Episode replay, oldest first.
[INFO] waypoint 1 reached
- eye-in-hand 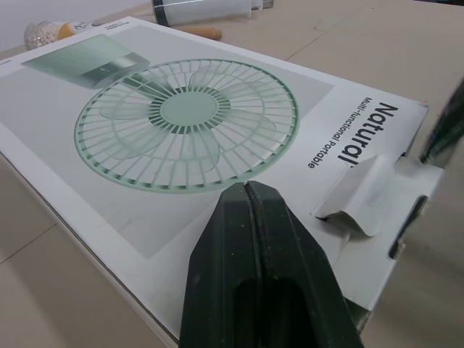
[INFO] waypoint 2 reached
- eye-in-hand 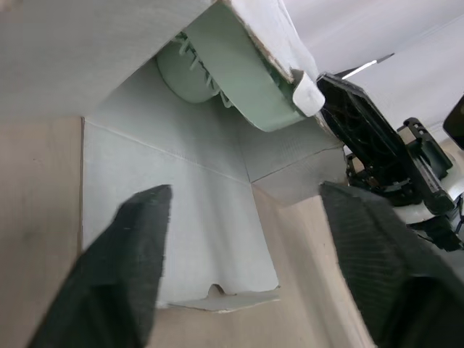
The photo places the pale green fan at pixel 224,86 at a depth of 5 inches.
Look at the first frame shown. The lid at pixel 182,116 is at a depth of 6 inches.
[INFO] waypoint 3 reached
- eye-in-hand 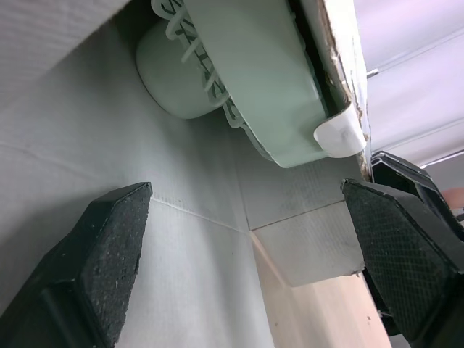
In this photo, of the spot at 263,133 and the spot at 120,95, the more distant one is the spot at 120,95.
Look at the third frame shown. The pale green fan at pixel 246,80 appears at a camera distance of 3 inches.
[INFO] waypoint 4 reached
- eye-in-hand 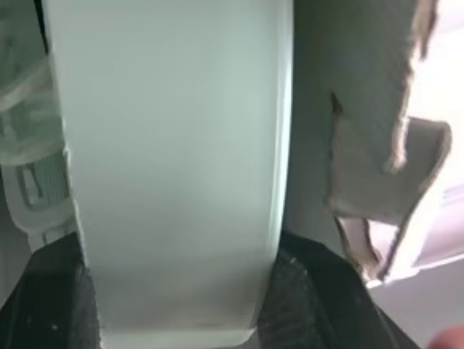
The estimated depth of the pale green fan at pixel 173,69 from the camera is 3 inches.
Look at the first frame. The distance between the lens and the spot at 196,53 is 8 inches.
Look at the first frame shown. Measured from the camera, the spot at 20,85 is 7 inches away.
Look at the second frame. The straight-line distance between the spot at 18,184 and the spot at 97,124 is 2 inches.
